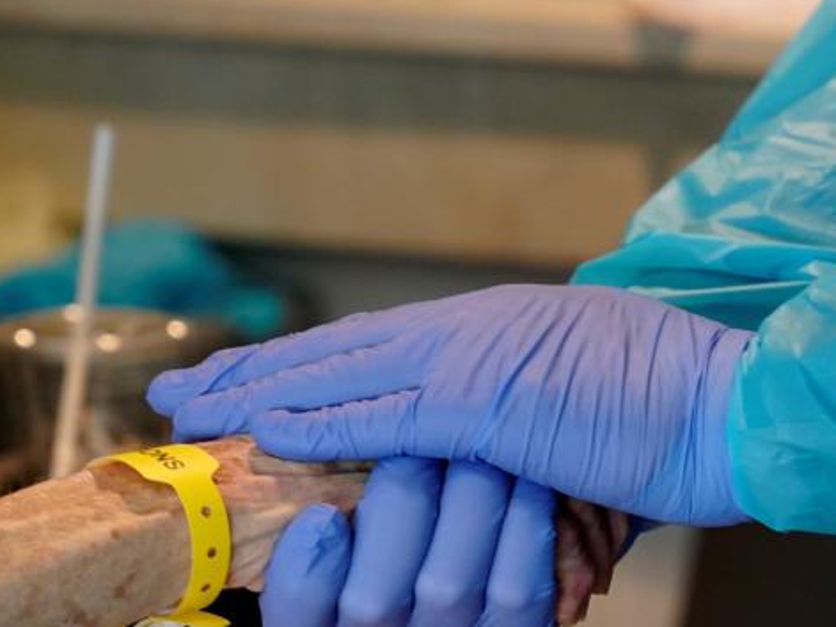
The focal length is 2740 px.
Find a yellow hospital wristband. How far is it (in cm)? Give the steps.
Pixel: (199, 531)
Opposite edges: (180, 624), (185, 444)
Apparent span = sqrt((185 - 180)^2 + (624 - 444)^2) = 180 px
Actual span: about 5.7 cm
Distance = focal length * actual span / apparent span = 2740 * 5.7 / 180 = 86.8 cm
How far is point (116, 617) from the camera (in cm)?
85.2
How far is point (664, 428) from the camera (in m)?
0.873
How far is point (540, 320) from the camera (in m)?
0.886
